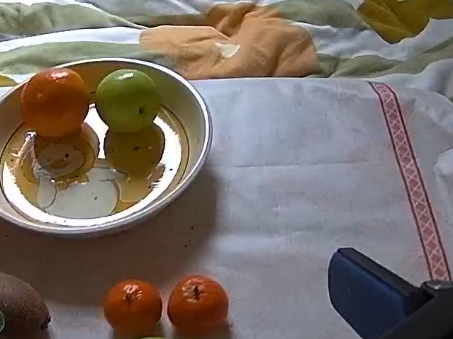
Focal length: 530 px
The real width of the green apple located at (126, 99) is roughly 5 cm.
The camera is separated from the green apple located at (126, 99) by 43 cm.
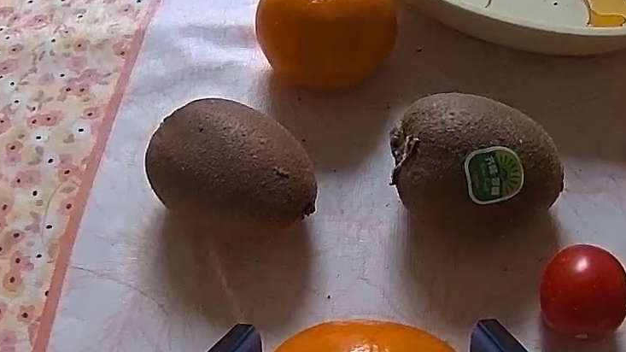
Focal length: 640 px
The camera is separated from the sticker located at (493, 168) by 21 cm.
